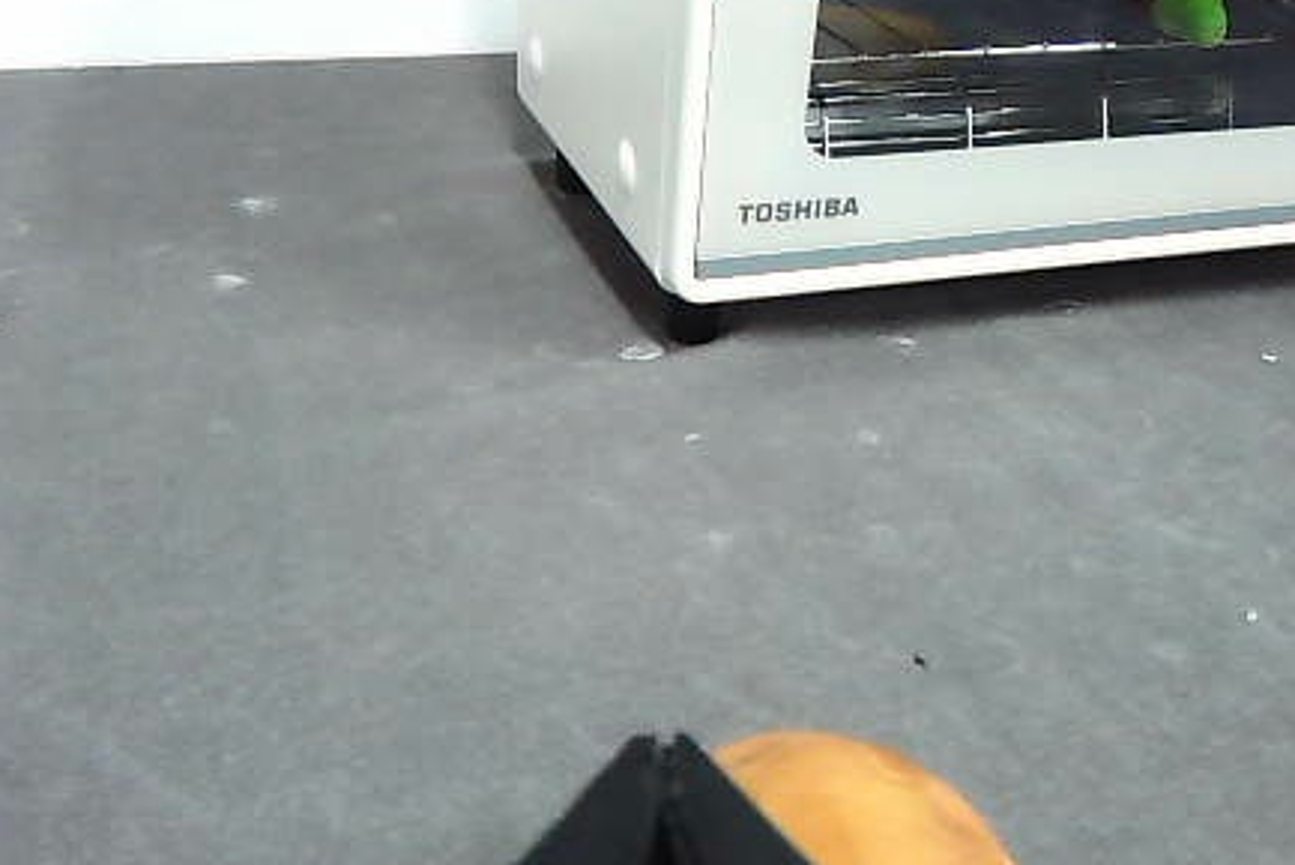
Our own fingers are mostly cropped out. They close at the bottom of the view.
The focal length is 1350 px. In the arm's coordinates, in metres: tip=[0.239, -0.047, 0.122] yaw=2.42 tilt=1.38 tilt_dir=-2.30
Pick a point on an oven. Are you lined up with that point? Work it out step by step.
Oven: pixel (859, 34)
Going straight down, the gripper lands: below the picture
Error right in the picture ≈ 0.058 m
Error up in the picture ≈ 0.329 m
Picture right, in the arm's axes = (cos(yaw), sin(yaw)) = (cos(2.42), sin(2.42)) = (-0.751, 0.661)
Picture up, in the arm's axes = (-sin(yaw), cos(yaw)) = (-0.661, -0.751)
Move = error right × picture right + error up × picture up = 0.058 × (-0.751, 0.661) + 0.329 × (-0.661, -0.751) = (-0.261, -0.209) m
New position = tip + move = (0.239, -0.047) + (-0.261, -0.209) = (-0.022, -0.256) m
Length of the move = √((-0.261)² + (-0.209)²) = 0.334 m
Lined up (within 0.02 m)? 0.334 ≥ 0.02, so no
